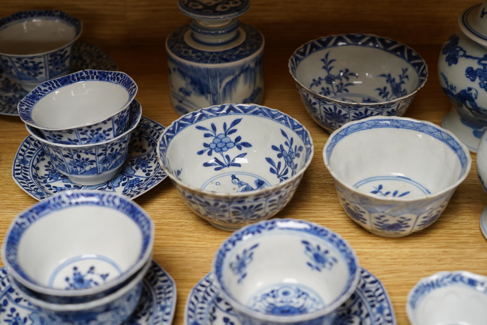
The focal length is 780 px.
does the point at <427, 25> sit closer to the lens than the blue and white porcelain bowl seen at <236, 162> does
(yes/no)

No.

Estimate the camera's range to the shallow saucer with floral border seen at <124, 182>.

The distance from the camera to the shallow saucer with floral border seen at <124, 182> is 556 mm.

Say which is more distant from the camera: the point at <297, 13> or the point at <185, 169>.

Looking at the point at <297, 13> and the point at <185, 169>, the one further back is the point at <297, 13>.

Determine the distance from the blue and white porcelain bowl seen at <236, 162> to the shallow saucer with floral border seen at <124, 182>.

The vector from the blue and white porcelain bowl seen at <236, 162> to the shallow saucer with floral border seen at <124, 182> has a length of 82 mm.

